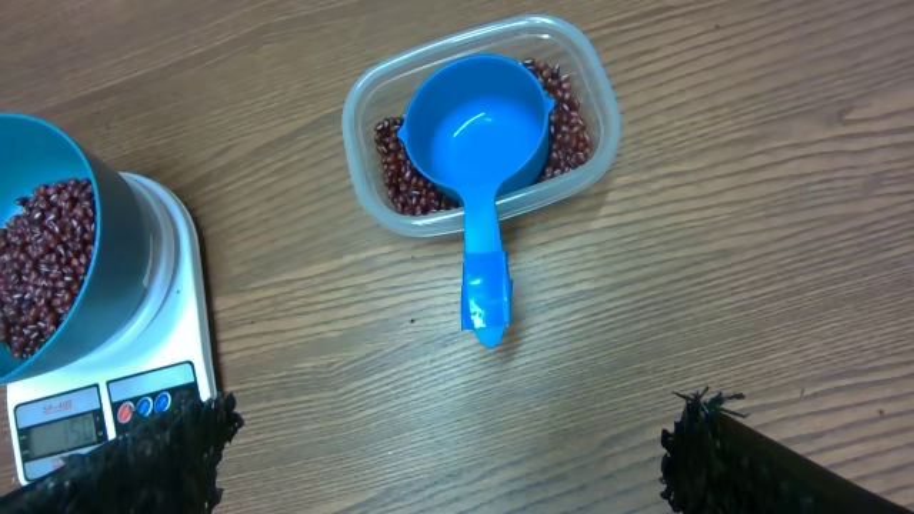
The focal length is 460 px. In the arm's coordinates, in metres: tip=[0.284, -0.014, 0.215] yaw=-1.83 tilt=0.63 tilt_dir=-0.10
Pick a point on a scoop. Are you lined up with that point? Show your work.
Scoop: pixel (479, 129)
Going straight down, the gripper lands at: (491, 370)
Error right in the image ≈ -0.006 m
Error up in the image ≈ 0.160 m
Image right, in the arm's axes = (cos(yaw), sin(yaw)) = (cos(-1.83), sin(-1.83)) = (-0.256, -0.967)
Image up, in the arm's axes = (-sin(yaw), cos(yaw)) = (0.967, -0.256)
Move = error right × image right + error up × image up = -0.006 × (-0.256, -0.967) + 0.160 × (0.967, -0.256) = (0.156, -0.035) m
Target = tip + move = (0.284, -0.014) + (0.156, -0.035) = (0.440, -0.049) m
Distance to move = √(0.156² + (-0.035)²) = 0.160 m
Lined up (within 0.02 m)? 0.160 ≥ 0.02, so no
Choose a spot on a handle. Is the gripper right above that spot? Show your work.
Handle: pixel (483, 271)
Going straight down, the gripper lands at: (491, 370)
Error right in the image ≈ -0.001 m
Error up in the image ≈ 0.054 m
Image right, in the arm's axes = (cos(yaw), sin(yaw)) = (cos(-1.83), sin(-1.83)) = (-0.256, -0.967)
Image up, in the arm's axes = (-sin(yaw), cos(yaw)) = (0.967, -0.256)
Move = error right × image right + error up × image up = -0.001 × (-0.256, -0.967) + 0.054 × (0.967, -0.256) = (0.052, -0.013) m
Target = tip + move = (0.284, -0.014) + (0.052, -0.013) = (0.336, -0.027) m
Distance to move = √(0.052² + (-0.013)²) = 0.054 m
Lined up (within 0.02 m)? 0.054 ≥ 0.02, so no
